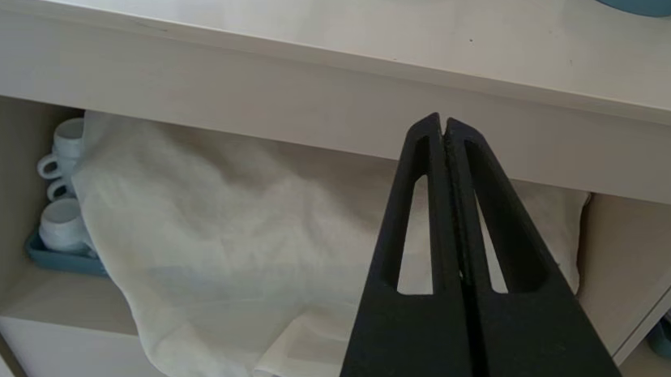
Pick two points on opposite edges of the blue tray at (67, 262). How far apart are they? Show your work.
Real size ≈ 10.6 cm
Edges: (26, 244), (97, 275)
Size in pixels = √((97 − 26)² + (275 − 244)²) = 77 px
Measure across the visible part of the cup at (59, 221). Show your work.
Real size ≈ 7.7 cm
Edges: (52, 202), (71, 253)
Size in pixels = √((71 − 52)² + (253 − 202)²) = 54 px
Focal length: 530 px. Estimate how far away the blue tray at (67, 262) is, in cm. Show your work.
Distance = focal length × real size ÷ size in pixels = 530 × 10.6 ÷ 77 = 73.0 cm
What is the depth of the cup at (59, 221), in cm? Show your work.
Distance = focal length × real size ÷ size in pixels = 530 × 7.7 ÷ 54 = 75.6 cm
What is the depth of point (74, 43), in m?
0.414
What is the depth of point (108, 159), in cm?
70.7
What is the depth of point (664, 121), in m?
0.424
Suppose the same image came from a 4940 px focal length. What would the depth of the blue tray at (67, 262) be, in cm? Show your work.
Distance = focal length × real size ÷ size in pixels = 4940 × 10.6 ÷ 77 = 680.1 cm
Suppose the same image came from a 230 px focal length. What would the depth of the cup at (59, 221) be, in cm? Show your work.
Distance = focal length × real size ÷ size in pixels = 230 × 7.7 ÷ 54 = 32.8 cm
